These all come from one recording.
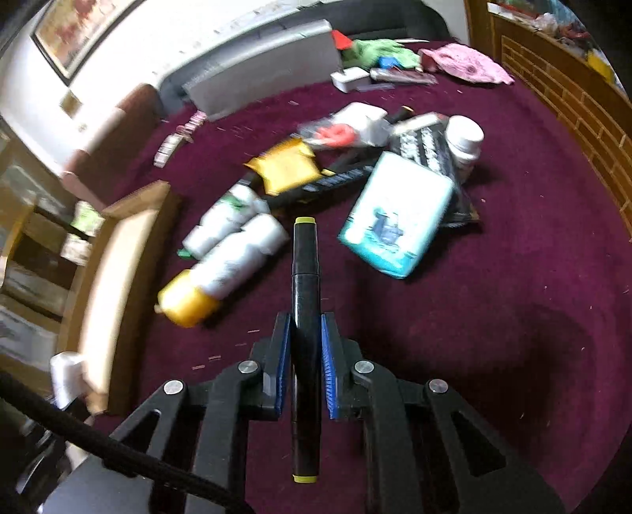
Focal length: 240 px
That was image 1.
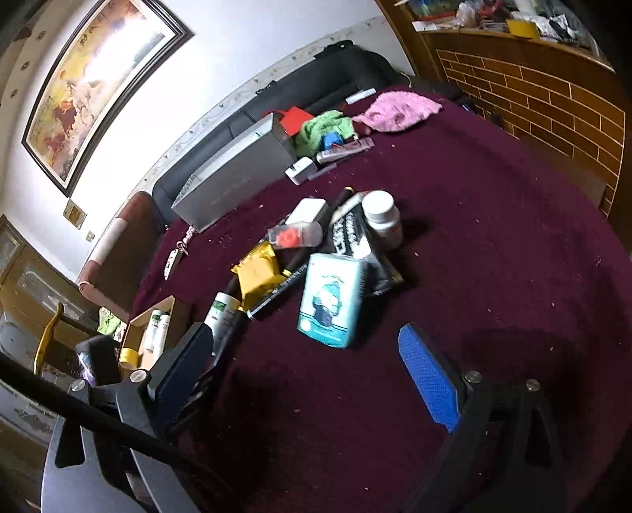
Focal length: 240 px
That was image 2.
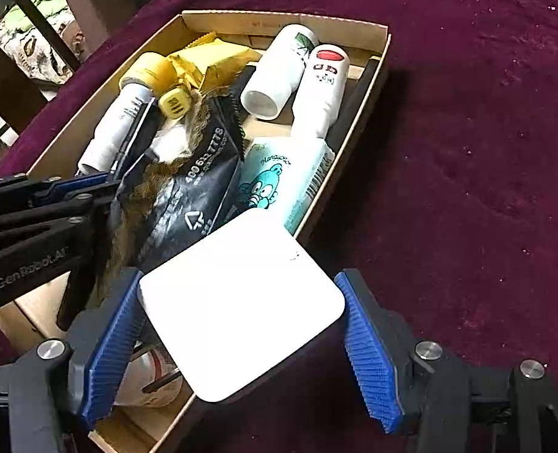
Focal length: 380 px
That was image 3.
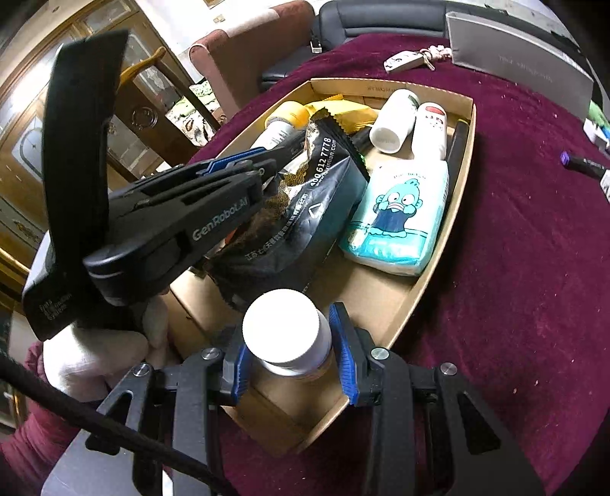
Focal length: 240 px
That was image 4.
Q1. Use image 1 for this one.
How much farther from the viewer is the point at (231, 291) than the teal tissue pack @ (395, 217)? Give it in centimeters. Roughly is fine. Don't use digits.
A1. four centimetres

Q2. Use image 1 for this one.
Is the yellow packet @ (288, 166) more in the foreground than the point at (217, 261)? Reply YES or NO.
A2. NO

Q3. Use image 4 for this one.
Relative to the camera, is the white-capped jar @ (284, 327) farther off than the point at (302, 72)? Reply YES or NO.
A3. NO

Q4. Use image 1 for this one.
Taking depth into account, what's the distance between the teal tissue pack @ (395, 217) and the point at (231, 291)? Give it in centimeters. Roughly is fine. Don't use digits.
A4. thirteen centimetres

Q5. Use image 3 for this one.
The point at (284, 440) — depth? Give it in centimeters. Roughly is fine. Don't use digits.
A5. sixteen centimetres

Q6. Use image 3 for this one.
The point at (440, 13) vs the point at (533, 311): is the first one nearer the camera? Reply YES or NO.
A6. NO

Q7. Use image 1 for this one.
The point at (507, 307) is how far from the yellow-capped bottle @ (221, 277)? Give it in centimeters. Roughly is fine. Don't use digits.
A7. twenty-one centimetres

